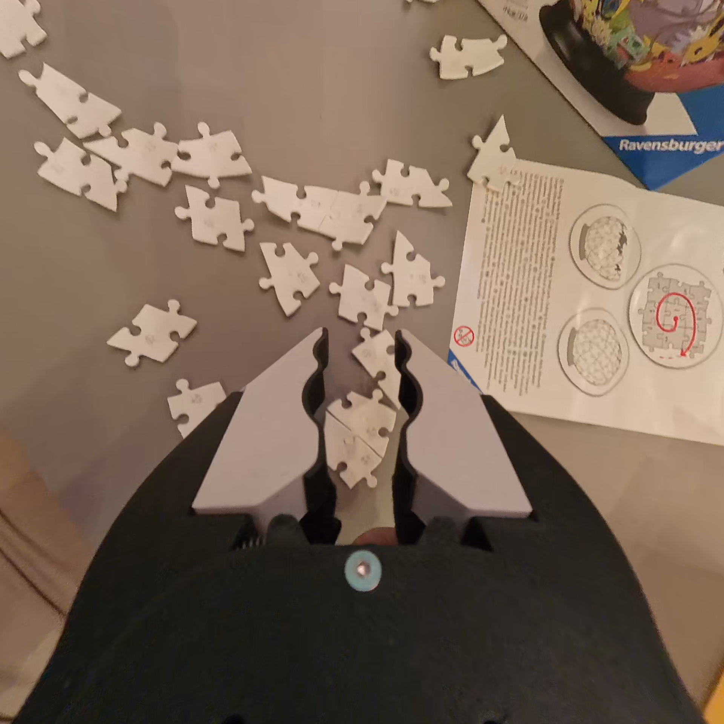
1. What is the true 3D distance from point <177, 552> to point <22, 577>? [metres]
Roughly 0.228 metres in a straight line.
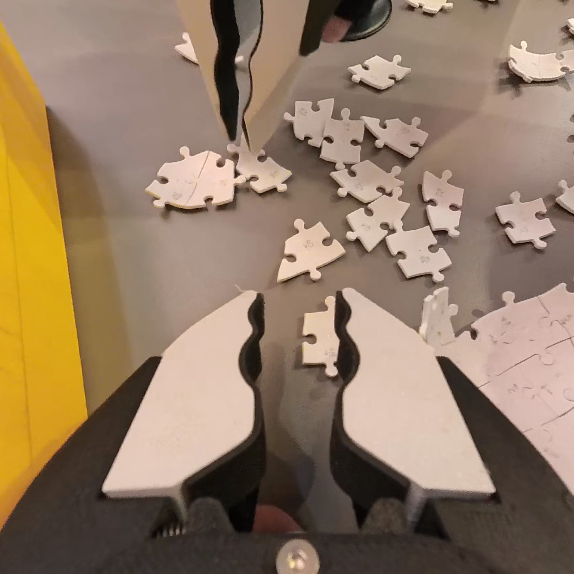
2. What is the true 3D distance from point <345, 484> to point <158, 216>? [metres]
Roughly 0.171 metres in a straight line.
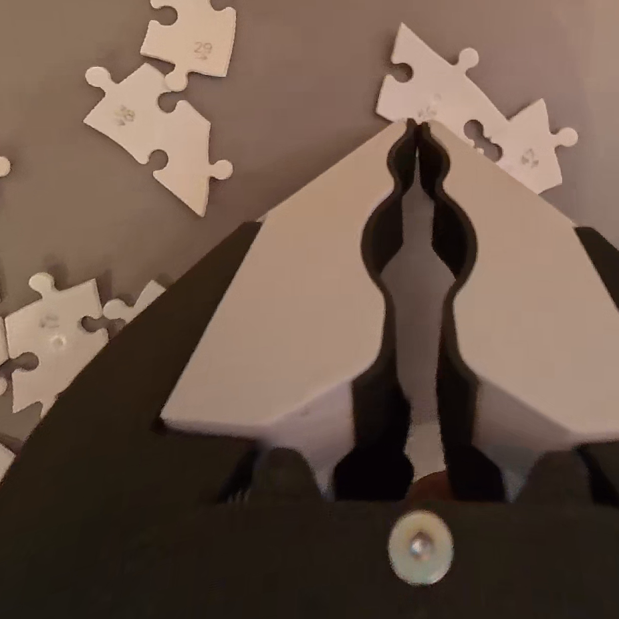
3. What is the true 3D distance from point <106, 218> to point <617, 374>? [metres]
Roughly 0.141 metres in a straight line.
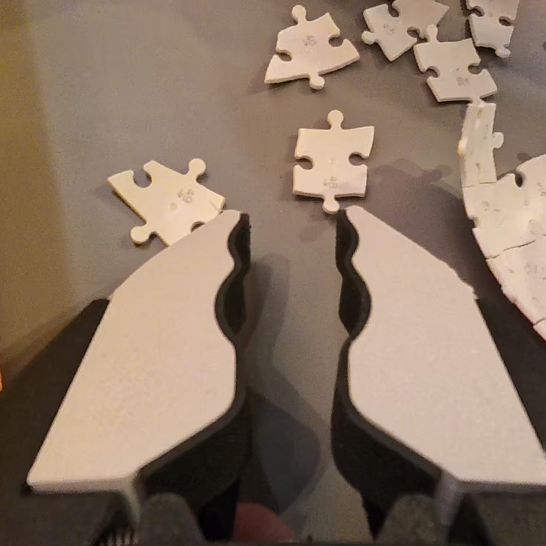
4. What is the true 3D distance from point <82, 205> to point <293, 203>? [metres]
Roughly 0.069 metres in a straight line.
